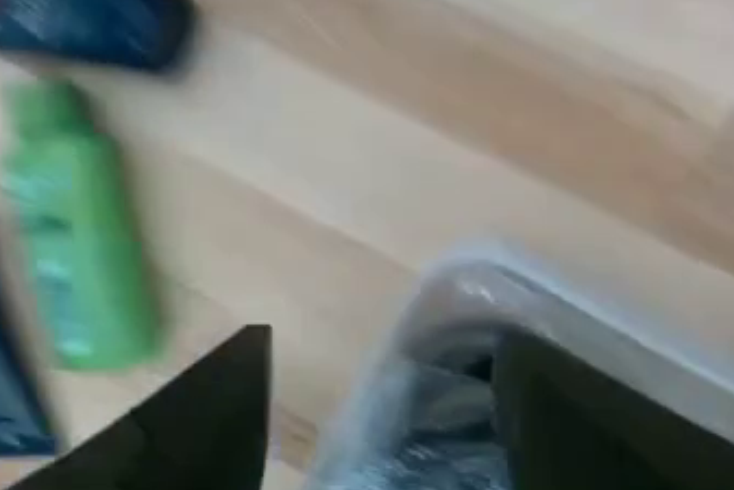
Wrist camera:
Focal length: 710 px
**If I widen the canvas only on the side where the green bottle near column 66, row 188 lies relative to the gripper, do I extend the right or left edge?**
left

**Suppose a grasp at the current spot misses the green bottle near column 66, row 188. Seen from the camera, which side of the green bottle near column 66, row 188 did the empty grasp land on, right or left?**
right

